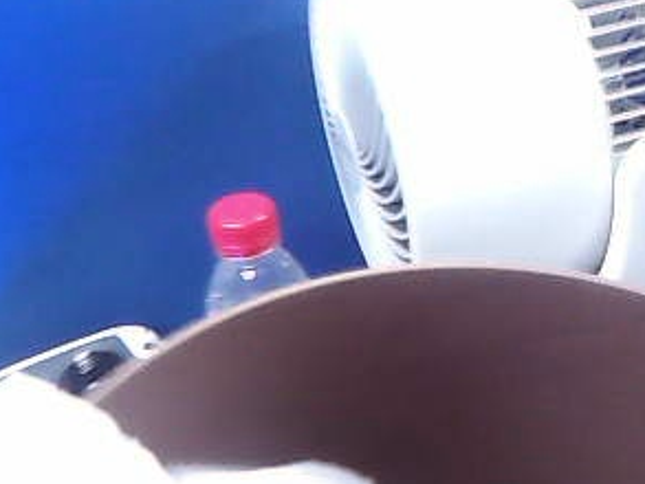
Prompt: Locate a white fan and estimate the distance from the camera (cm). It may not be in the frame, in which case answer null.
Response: <505, 115>, 44.8 cm

